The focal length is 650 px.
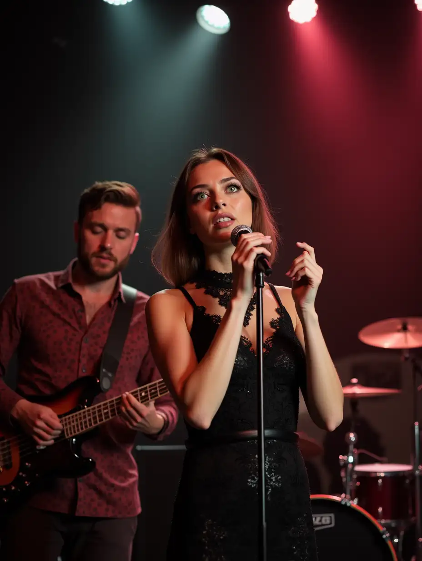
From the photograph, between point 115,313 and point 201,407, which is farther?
point 115,313

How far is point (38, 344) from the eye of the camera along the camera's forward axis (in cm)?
282

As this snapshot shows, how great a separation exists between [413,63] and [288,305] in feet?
11.7

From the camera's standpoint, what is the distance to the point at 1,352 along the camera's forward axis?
9.40ft

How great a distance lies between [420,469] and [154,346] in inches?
121

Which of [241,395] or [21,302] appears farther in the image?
[21,302]

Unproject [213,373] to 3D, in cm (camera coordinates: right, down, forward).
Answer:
(1, 21, 147)

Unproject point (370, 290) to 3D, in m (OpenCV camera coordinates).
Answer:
(1.19, 0.07, 4.84)

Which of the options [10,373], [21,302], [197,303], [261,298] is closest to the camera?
[261,298]

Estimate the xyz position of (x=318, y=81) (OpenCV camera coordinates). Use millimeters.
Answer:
(788, -1455, 4781)

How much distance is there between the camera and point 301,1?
468cm

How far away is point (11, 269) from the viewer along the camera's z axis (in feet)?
13.9

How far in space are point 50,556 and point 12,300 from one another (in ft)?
3.62

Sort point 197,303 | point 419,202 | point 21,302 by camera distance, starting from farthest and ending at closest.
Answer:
point 419,202 > point 21,302 > point 197,303

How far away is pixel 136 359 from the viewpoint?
9.59 feet

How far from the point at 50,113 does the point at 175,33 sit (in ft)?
3.64

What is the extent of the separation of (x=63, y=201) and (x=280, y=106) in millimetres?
1723

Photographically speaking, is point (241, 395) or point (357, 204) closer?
point (241, 395)

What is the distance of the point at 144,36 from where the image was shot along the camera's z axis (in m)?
4.71

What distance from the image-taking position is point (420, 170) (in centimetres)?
484

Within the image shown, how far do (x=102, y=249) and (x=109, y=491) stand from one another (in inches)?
41.7

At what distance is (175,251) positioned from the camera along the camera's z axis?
1943mm

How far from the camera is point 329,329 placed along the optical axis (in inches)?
188
